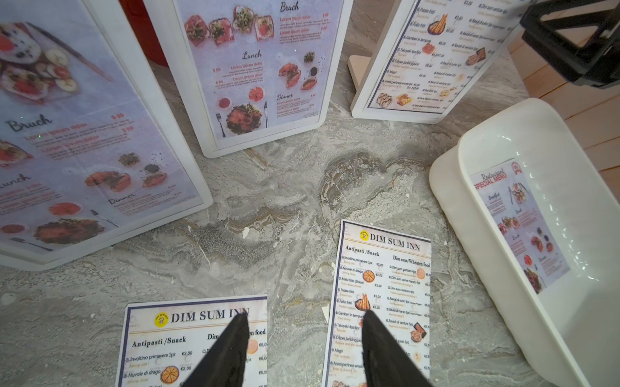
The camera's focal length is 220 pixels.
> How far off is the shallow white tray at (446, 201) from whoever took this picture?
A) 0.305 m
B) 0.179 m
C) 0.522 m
A
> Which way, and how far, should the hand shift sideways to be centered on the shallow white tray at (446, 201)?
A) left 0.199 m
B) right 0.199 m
B
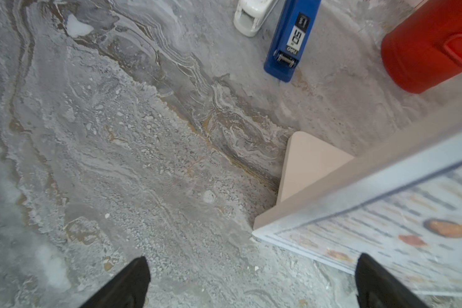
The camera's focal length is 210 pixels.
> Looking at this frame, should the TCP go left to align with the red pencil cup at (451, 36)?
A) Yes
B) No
B
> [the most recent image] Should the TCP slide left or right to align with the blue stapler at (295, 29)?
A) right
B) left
A
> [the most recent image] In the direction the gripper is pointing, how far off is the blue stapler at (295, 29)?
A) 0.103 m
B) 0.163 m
B
